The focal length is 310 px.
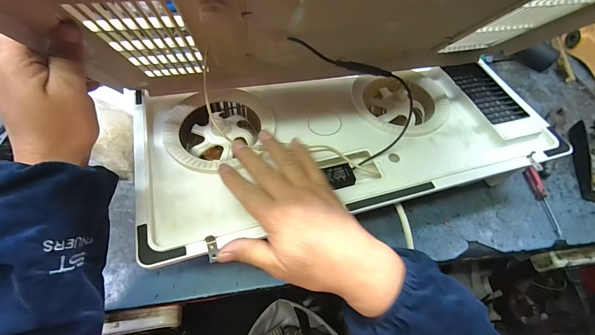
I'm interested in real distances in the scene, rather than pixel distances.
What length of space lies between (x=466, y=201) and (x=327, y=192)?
1.010 feet

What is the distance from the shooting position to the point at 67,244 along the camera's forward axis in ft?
0.852

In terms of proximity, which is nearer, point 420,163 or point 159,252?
point 159,252

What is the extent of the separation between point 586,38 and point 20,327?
1088mm

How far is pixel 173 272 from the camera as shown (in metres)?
0.422

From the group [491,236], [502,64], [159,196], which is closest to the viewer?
[159,196]

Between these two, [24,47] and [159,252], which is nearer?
[24,47]

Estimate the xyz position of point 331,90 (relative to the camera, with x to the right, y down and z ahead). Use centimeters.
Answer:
(5.5, -12.5, 49.5)

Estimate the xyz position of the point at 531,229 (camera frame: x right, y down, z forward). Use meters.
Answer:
(0.363, 0.096, 0.477)

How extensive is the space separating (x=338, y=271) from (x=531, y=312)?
1.250 meters

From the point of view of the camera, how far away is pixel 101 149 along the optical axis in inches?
19.06

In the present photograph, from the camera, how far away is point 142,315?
1.364ft

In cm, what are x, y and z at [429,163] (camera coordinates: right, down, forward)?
(18.4, -0.5, 42.6)

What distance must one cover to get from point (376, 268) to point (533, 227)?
353 mm

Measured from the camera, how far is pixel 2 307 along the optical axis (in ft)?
0.786

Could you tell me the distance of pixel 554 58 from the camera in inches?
26.61

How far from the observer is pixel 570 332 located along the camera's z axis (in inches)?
43.52

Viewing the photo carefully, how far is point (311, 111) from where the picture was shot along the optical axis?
0.467m

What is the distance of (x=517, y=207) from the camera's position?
0.501 meters

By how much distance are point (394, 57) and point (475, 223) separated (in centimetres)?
29.0

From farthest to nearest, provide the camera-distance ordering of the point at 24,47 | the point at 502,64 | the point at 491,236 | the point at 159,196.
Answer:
the point at 502,64, the point at 491,236, the point at 159,196, the point at 24,47

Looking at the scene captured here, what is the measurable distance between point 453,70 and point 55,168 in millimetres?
582

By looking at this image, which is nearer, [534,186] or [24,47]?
[24,47]
